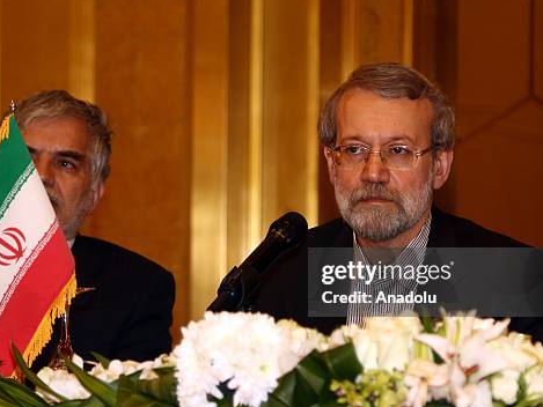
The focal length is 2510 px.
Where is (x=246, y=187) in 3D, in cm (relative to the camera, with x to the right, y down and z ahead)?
(-8, -5, 788)

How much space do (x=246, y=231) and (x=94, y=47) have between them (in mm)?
796

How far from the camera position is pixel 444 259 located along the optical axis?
17.1 feet

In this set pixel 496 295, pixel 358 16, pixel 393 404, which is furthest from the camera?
pixel 358 16

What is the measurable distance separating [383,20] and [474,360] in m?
5.20

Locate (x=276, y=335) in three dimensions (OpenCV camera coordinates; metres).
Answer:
(0.01, 0.14, 2.74)

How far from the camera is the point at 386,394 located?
8.42 feet

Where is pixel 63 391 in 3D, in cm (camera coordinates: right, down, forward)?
(-25, 23, 301)

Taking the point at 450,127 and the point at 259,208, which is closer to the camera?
the point at 450,127

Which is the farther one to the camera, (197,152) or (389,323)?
(197,152)

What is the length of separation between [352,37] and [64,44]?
38.7 inches

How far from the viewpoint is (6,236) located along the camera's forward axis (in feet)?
13.8

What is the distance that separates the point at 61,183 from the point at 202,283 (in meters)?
1.84

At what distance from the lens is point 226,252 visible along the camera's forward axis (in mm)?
7874

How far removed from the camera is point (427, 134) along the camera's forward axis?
525cm

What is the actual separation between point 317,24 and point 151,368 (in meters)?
4.94

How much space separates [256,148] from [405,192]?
275 centimetres

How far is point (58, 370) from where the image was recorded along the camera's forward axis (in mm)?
3170

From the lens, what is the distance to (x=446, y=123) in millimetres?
5367

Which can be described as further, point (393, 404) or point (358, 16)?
point (358, 16)

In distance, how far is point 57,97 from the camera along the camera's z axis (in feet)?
20.5

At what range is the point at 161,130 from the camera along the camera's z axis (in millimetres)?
7953

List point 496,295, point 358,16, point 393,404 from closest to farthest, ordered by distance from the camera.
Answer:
point 393,404 → point 496,295 → point 358,16
